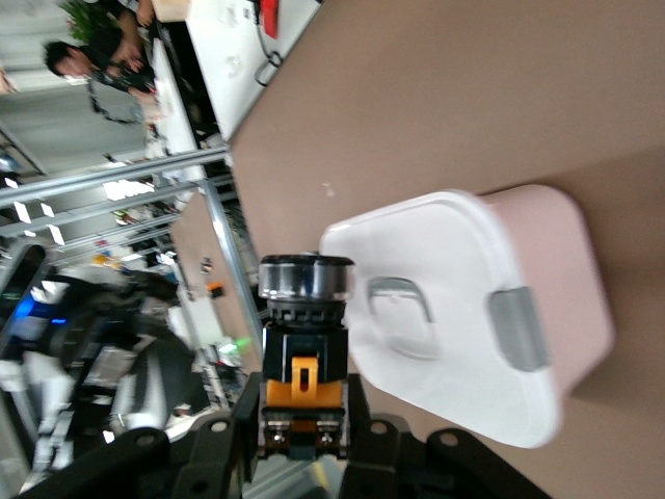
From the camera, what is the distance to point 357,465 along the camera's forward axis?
9.6 cm

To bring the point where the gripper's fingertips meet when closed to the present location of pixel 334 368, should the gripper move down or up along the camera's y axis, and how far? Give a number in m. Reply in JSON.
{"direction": "up", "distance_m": 0.020}

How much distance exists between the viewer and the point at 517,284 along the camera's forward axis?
30.1 centimetres

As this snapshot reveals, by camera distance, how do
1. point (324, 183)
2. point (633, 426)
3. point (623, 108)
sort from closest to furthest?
point (623, 108), point (633, 426), point (324, 183)

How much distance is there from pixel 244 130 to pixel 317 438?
1.18 meters

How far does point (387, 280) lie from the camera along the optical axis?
44.0 centimetres

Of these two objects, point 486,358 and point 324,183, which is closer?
point 486,358

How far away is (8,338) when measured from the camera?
29.3cm

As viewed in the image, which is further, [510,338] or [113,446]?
[510,338]

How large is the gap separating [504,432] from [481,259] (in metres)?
0.16

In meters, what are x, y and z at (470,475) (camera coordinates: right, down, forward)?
(0.032, 0.054, 0.096)

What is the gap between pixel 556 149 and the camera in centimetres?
39.3

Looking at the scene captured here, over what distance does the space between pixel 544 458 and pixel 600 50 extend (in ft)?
1.62

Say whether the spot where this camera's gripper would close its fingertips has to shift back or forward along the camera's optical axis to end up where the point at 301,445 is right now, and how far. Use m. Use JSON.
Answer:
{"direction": "back", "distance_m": 0.032}

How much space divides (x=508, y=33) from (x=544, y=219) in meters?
0.20

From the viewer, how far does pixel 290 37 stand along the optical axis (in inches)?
31.22

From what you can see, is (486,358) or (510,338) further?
(486,358)

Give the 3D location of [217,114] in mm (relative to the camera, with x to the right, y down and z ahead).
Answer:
(-406, -471, 1384)

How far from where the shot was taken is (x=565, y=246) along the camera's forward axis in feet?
1.18

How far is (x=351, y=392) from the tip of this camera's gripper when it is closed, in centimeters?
3.1

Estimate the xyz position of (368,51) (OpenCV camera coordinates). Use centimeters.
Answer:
(5.0, -29.8, 59.8)

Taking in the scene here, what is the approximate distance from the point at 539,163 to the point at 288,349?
1.252ft

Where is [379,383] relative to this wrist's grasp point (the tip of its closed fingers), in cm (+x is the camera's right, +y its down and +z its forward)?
(7.0, 11.5, 36.8)

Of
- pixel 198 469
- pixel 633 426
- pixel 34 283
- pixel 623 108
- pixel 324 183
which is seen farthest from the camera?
pixel 324 183

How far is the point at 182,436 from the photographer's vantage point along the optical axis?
0.383ft

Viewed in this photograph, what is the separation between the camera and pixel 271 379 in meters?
0.14

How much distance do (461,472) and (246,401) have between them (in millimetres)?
71
